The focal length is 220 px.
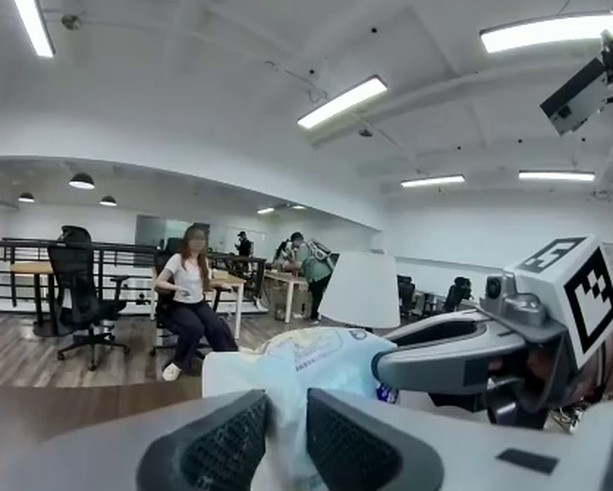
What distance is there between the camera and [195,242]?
1.629 metres

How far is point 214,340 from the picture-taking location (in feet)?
5.290

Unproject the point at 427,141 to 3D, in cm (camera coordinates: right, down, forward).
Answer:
(218.2, -193.4, 374.5)

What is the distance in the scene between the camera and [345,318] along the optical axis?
0.492 meters

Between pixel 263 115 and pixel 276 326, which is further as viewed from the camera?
pixel 263 115

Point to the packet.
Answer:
(316, 359)

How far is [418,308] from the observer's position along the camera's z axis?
4610 millimetres

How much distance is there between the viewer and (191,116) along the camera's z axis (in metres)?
2.976

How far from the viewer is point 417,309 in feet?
15.121

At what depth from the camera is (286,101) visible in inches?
128.54

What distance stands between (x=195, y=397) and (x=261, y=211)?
6.032 m

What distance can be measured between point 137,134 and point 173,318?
2708 mm

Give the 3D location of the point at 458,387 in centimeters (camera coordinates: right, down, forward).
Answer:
(9.2, 7.9, 10.1)

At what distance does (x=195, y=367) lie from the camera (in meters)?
1.565

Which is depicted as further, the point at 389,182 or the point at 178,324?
the point at 389,182

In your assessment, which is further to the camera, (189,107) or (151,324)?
(189,107)

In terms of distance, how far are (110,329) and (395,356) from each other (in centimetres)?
226.4

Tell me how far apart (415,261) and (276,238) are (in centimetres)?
373.2
